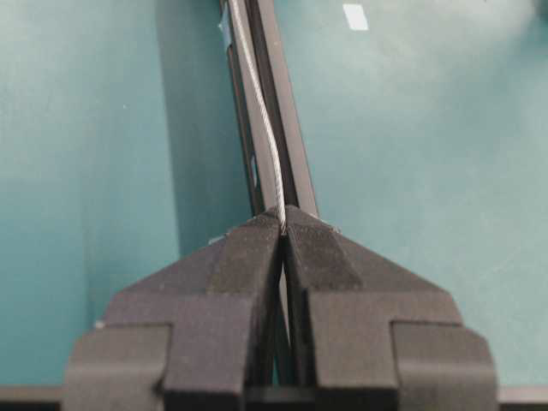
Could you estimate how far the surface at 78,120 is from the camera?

Approx. 232 mm

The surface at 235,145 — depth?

Approx. 241 mm

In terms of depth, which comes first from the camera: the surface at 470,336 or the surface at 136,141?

The surface at 470,336

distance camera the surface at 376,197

Approx. 244 mm

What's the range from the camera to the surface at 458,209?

Approx. 250 mm

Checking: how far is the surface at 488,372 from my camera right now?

Approx. 57 mm

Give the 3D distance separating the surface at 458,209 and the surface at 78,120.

Approx. 174 mm

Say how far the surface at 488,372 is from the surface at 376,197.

Approx. 190 mm

